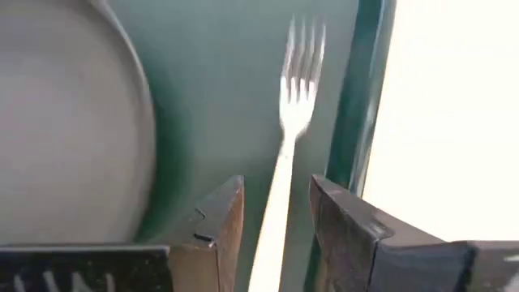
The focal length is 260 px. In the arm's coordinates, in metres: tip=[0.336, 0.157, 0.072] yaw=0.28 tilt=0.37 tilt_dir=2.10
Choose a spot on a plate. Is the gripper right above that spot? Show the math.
Plate: at (66, 122)
Spot straight below the gripper: (284, 177)
Gap right in the image ~ -0.161 m
Gap up in the image ~ 0.037 m
Image right, in the arm's axes = (cos(yaw), sin(yaw)) = (cos(0.28), sin(0.28)) = (0.961, 0.276)
Image up, in the arm's axes = (-sin(yaw), cos(yaw)) = (-0.276, 0.961)
Move = gap right * image right + gap up * image up = -0.161 * (0.961, 0.276) + 0.037 * (-0.276, 0.961) = (-0.165, -0.009) m
Goal = tip + move = (0.336, 0.157) + (-0.165, -0.009) = (0.171, 0.148) m
Length of the move = sqrt((-0.165)**2 + (-0.009)**2) = 0.165 m
Lined up (within 0.02 m)? 0.165 >= 0.02, so no
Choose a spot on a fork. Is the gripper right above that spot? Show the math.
Fork: at (296, 89)
Spot straight below the gripper: (284, 177)
Gap right in the image ~ 0.008 m
Gap up in the image ~ 0.055 m
Image right, in the arm's axes = (cos(yaw), sin(yaw)) = (cos(0.28), sin(0.28)) = (0.961, 0.276)
Image up, in the arm's axes = (-sin(yaw), cos(yaw)) = (-0.276, 0.961)
Move = gap right * image right + gap up * image up = 0.008 * (0.961, 0.276) + 0.055 * (-0.276, 0.961) = (-0.007, 0.055) m
Goal = tip + move = (0.336, 0.157) + (-0.007, 0.055) = (0.329, 0.212) m
Length of the move = sqrt((-0.007)**2 + 0.055**2) = 0.055 m
Lined up (within 0.02 m)? 0.055 >= 0.02, so no
